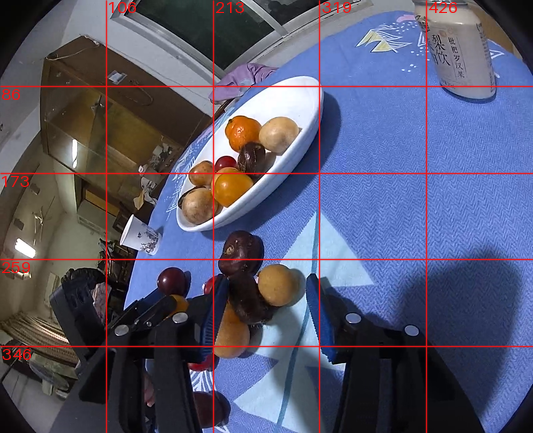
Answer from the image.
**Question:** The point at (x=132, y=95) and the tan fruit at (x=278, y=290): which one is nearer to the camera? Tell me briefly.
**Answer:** It looks like the tan fruit at (x=278, y=290) is nearer.

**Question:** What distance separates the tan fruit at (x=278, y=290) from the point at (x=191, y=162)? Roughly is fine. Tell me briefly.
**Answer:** Approximately 48cm.

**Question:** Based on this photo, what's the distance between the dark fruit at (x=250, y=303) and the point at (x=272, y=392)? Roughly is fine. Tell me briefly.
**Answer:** Straight line: 7cm.

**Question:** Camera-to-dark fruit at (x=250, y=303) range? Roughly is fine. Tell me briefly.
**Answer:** Somewhere near 12cm.

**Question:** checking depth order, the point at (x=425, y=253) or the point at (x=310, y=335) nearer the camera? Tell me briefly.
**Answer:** The point at (x=425, y=253), I think.

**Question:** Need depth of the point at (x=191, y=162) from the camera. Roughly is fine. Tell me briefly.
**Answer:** It's 50cm away.

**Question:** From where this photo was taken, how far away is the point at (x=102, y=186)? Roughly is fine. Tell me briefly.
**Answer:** 154cm from the camera.

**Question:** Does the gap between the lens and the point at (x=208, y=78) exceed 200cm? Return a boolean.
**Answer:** false

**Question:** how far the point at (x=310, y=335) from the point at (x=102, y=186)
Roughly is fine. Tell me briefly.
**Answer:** I get 225cm.

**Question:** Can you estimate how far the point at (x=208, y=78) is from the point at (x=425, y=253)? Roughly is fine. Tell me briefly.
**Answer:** Approximately 153cm.

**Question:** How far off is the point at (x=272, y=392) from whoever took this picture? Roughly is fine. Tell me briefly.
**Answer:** Roughly 11cm from the viewpoint.

